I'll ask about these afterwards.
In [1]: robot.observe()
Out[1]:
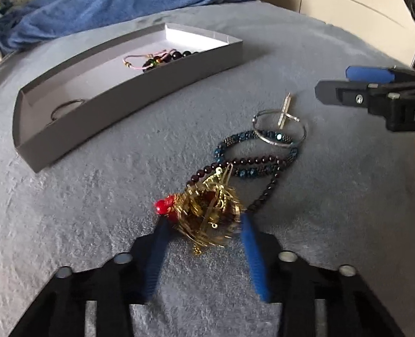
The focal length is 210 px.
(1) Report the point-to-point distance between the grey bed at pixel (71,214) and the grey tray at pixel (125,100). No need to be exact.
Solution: Roughly 0.11 metres in a straight line.
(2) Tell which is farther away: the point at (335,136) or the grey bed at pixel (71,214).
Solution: The point at (335,136) is deeper.
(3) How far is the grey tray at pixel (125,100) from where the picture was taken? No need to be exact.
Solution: It's about 0.18 metres away.
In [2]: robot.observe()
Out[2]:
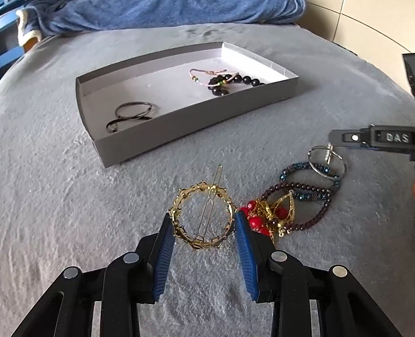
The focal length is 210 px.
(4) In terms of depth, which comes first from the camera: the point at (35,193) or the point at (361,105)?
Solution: It looks like the point at (35,193) is nearer.
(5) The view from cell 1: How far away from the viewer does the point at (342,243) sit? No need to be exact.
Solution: That's 0.11 metres.
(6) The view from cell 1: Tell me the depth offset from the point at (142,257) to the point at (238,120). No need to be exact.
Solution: Just about 0.11 metres.
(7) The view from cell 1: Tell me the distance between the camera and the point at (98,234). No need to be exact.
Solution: Close to 0.12 metres.
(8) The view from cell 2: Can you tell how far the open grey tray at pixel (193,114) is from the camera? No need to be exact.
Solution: Estimated at 0.20 metres.
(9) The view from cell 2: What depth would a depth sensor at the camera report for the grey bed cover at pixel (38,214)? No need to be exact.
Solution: About 0.14 metres.
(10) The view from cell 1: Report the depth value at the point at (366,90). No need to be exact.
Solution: Estimated at 0.10 metres.
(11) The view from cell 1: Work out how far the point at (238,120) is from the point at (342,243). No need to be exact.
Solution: About 0.14 metres.
